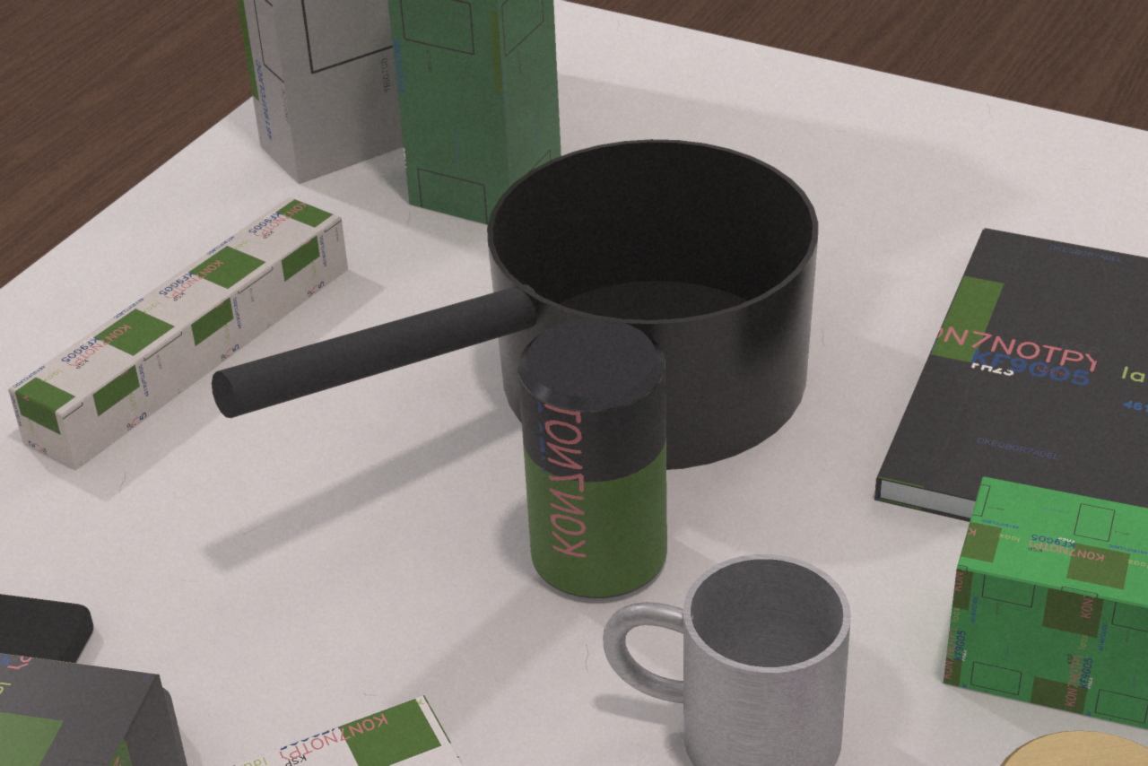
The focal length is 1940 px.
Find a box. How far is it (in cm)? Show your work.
Pixel: (178, 332)
Endpoints: (23, 441), (342, 222)
Apparent size = sqrt((342 - 23)^2 + (441 - 222)^2) = 387 px
Physical size: about 22.2 cm
Depth = focal length * physical size / apparent size = 1940 * 22.2 / 387 = 111.3 cm
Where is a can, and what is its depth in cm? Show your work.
Pixel: (595, 456)
Endpoints: (591, 318), (595, 597)
Apparent size = sqrt((595 - 591)^2 + (597 - 318)^2) = 279 px
Physical size: about 13.3 cm
Depth = focal length * physical size / apparent size = 1940 * 13.3 / 279 = 92.5 cm
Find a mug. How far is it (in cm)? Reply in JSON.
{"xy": [754, 631], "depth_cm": 85.3}
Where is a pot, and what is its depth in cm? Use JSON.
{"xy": [621, 264], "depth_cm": 110.6}
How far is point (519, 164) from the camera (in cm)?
115.2
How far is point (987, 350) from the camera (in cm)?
103.5
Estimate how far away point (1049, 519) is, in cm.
84.5
